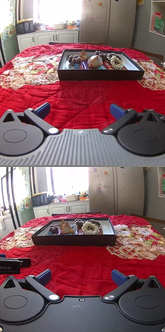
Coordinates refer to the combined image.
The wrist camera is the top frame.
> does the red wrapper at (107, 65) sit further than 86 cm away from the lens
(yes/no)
no
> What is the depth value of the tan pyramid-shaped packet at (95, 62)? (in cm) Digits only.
33.8
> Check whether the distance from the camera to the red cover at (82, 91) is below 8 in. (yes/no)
no
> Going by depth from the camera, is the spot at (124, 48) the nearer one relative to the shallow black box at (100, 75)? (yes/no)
no
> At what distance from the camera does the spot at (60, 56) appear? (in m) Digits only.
0.465
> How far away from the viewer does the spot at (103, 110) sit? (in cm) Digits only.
21.3
